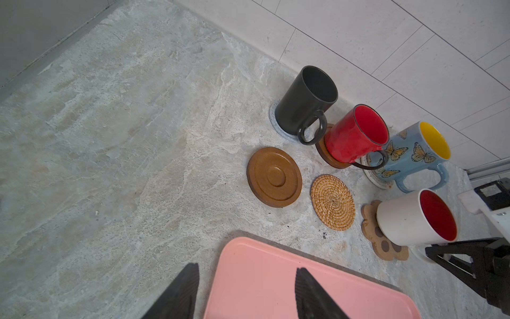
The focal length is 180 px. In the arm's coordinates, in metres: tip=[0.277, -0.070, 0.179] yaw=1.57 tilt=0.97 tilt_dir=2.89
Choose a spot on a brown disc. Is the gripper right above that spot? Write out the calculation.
Brown disc: at (328, 161)
Going straight down, the gripper lands at: (199, 268)
Gap right in the picture ≈ 0.263 m
Gap up in the picture ≈ 0.194 m
Picture right, in the arm's axes = (cos(yaw), sin(yaw)) = (cos(1.57), sin(1.57)) = (0.001, 1.000)
Picture up, in the arm's axes = (-sin(yaw), cos(yaw)) = (-1.000, 0.001)
Move = gap right * picture right + gap up * picture up = 0.263 * (0.001, 1.000) + 0.194 * (-1.000, 0.001) = (-0.194, 0.263) m
Goal = tip + move = (0.277, -0.070) + (-0.194, 0.263) = (0.083, 0.193) m
Distance to move = sqrt((-0.194)^2 + 0.263^2) = 0.327 m
Lined up (within 0.02 m)? 0.327 >= 0.02, so no
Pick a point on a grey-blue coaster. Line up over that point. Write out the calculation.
Grey-blue coaster: at (278, 128)
Going straight down, the gripper lands at: (199, 268)
Gap right in the picture ≈ 0.139 m
Gap up in the picture ≈ 0.248 m
Picture right, in the arm's axes = (cos(yaw), sin(yaw)) = (cos(1.57), sin(1.57)) = (0.001, 1.000)
Picture up, in the arm's axes = (-sin(yaw), cos(yaw)) = (-1.000, 0.001)
Move = gap right * picture right + gap up * picture up = 0.139 * (0.001, 1.000) + 0.248 * (-1.000, 0.001) = (-0.248, 0.139) m
Goal = tip + move = (0.277, -0.070) + (-0.248, 0.139) = (0.029, 0.069) m
Distance to move = sqrt((-0.248)^2 + 0.139^2) = 0.284 m
Lined up to begin with (within 0.02 m)? 0.284 >= 0.02, so no
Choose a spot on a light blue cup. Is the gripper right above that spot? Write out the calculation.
Light blue cup: at (411, 154)
Going straight down, the gripper lands at: (199, 268)
Gap right in the picture ≈ 0.385 m
Gap up in the picture ≈ 0.185 m
Picture right, in the arm's axes = (cos(yaw), sin(yaw)) = (cos(1.57), sin(1.57)) = (0.001, 1.000)
Picture up, in the arm's axes = (-sin(yaw), cos(yaw)) = (-1.000, 0.001)
Move = gap right * picture right + gap up * picture up = 0.385 * (0.001, 1.000) + 0.185 * (-1.000, 0.001) = (-0.185, 0.385) m
Goal = tip + move = (0.277, -0.070) + (-0.185, 0.385) = (0.092, 0.315) m
Distance to move = sqrt((-0.185)^2 + 0.385^2) = 0.427 m
Lined up (within 0.02 m)? 0.427 >= 0.02, so no
